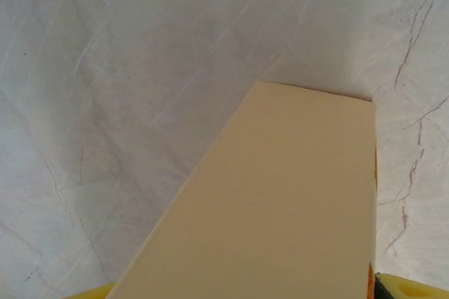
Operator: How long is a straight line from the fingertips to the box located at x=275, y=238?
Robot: 29 mm
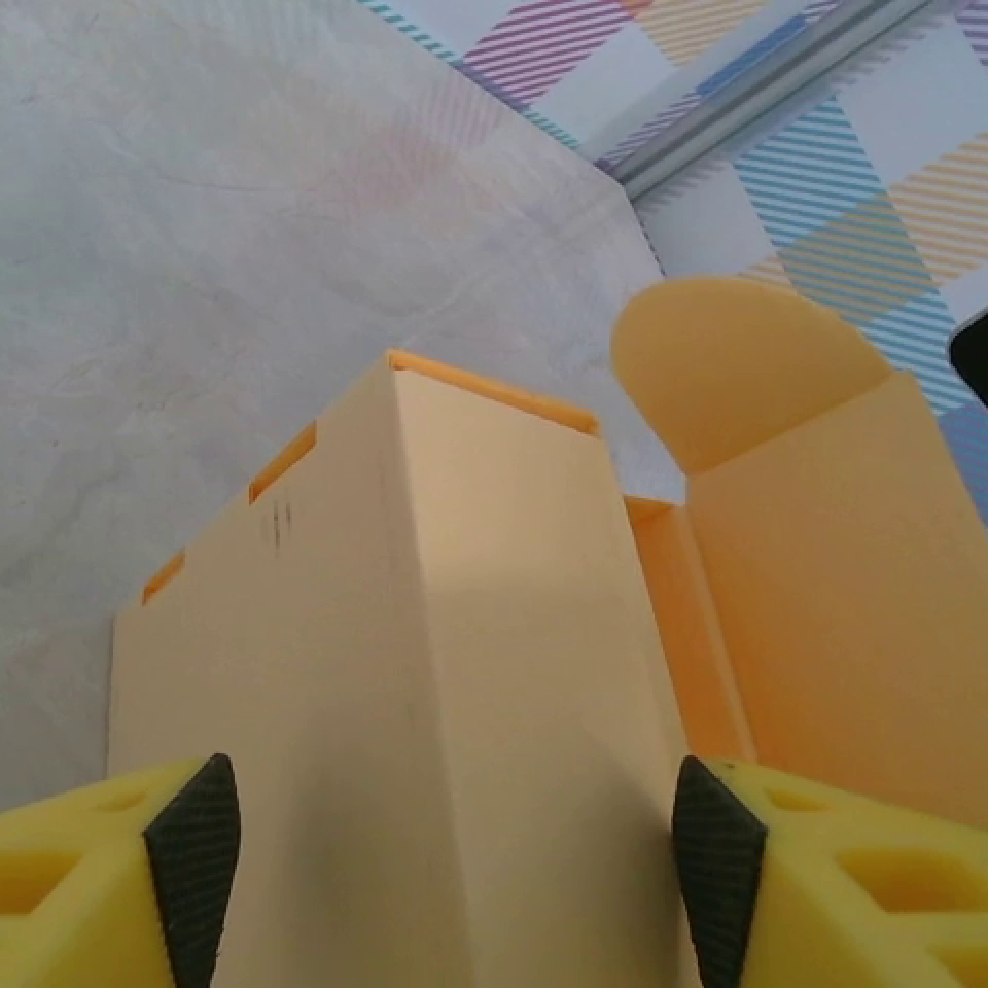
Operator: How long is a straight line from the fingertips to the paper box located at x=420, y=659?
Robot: 19 mm
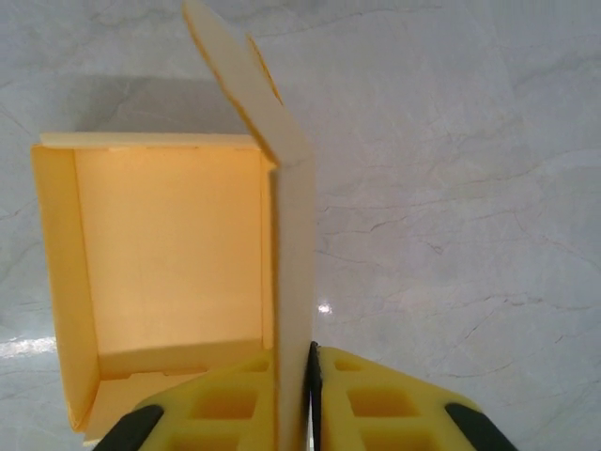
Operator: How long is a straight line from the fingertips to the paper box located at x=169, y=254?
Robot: 145 mm
